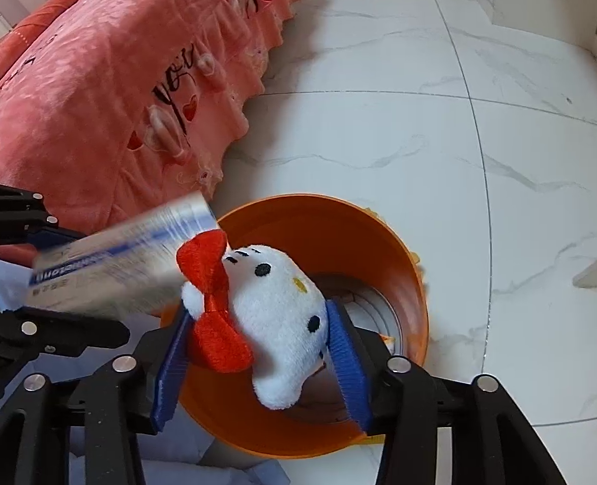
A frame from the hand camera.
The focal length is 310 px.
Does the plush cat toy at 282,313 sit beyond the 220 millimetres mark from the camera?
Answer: no
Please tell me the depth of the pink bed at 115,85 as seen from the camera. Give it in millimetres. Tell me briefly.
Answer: It's 361 millimetres away.
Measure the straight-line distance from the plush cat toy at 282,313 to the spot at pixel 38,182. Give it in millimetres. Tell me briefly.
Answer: My estimate is 359 millimetres.
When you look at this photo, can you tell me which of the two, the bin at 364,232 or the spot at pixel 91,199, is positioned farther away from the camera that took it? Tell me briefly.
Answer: The spot at pixel 91,199, by depth.
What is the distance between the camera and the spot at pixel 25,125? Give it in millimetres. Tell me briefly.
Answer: Close to 258 millimetres.
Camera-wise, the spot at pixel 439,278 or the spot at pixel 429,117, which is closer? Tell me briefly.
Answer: That's the spot at pixel 439,278.
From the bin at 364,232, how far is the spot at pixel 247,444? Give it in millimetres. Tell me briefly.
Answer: It's about 199 millimetres.
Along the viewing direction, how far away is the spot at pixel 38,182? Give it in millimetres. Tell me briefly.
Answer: 276 millimetres or so.
